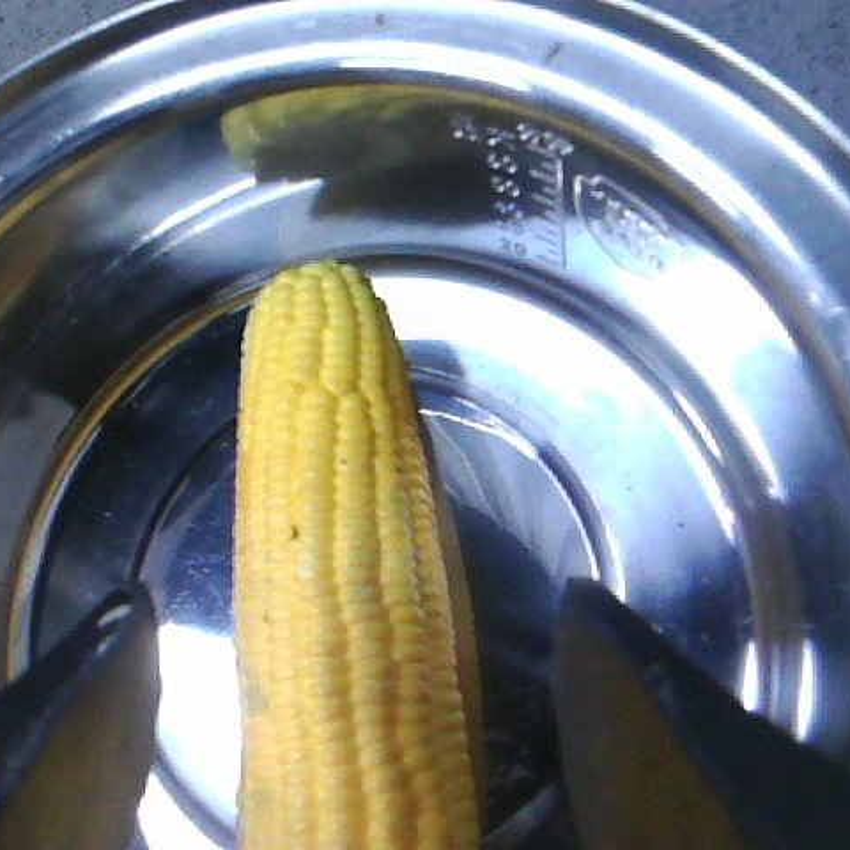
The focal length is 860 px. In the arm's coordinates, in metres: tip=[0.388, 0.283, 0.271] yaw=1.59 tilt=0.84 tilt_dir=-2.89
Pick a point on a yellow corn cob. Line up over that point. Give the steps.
Yellow corn cob: pixel (337, 583)
Spot straight below the gripper: (422, 686)
Gap right in the image ≈ -0.014 m
Gap up in the image ≈ 0.018 m
Image right, in the arm's axes = (cos(yaw), sin(yaw)) = (cos(1.59), sin(1.59)) = (-0.019, 1.000)
Image up, in the arm's axes = (-sin(yaw), cos(yaw)) = (-1.000, -0.019)
Move = gap right · image right + gap up · image up = -0.014 · (-0.019, 1.000) + 0.018 · (-1.000, -0.019) = (-0.018, -0.014) m
New position = tip + move = (0.388, 0.283) + (-0.018, -0.014) = (0.370, 0.269) m
Distance to move = √((-0.018)² + (-0.014)²) = 0.023 m
Already lined up (within 0.02 m)? 0.023 ≥ 0.02, so no
